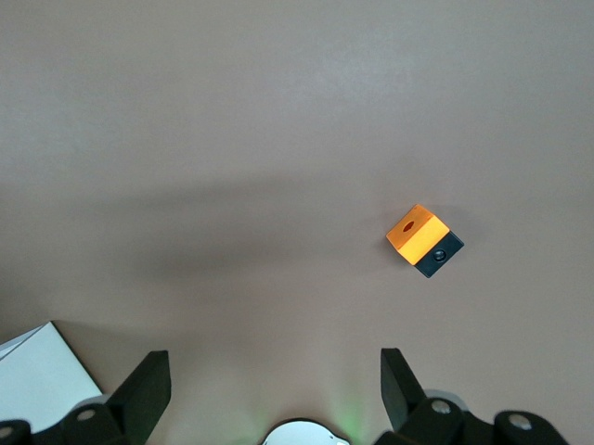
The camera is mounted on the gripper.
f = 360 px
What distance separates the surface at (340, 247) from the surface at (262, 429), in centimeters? 39.5 cm
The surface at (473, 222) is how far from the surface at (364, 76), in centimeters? 28.3 cm
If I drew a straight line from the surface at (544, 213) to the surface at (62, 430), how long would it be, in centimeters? 64.8 cm
